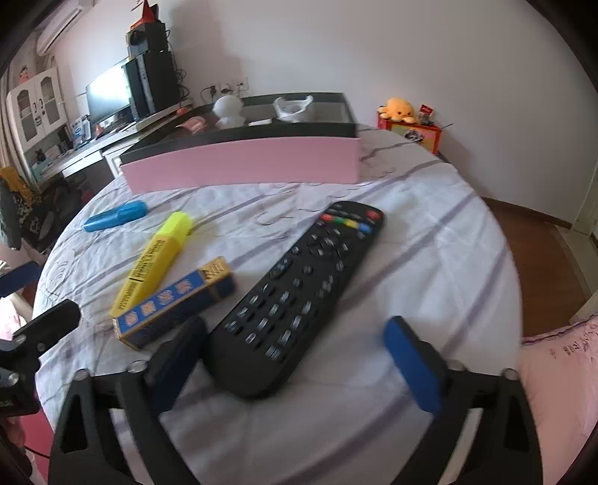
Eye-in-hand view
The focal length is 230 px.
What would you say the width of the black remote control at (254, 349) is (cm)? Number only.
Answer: 3.9
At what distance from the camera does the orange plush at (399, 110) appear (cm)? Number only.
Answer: 87.0
